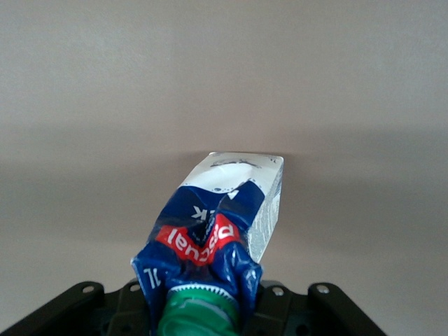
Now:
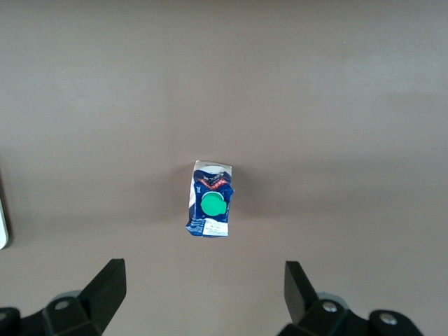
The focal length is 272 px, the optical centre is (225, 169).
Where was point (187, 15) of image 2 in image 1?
out of view
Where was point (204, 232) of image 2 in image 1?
out of view
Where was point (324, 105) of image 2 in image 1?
out of view
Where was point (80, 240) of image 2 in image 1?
[38, 261]
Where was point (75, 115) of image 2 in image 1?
[18, 59]
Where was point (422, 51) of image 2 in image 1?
out of view
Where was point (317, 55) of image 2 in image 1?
out of view
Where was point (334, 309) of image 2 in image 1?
on the gripper
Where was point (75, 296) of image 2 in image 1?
on the gripper
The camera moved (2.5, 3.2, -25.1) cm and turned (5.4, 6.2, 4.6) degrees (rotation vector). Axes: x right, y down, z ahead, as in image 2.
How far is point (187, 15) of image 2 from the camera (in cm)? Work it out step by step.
Same point in image 1: out of view, so can't triangulate
Depth by eye ≈ 50.5 cm
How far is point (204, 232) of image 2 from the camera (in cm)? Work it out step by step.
Same point in image 1: out of view, so can't triangulate
Depth by eye ≈ 39.1 cm
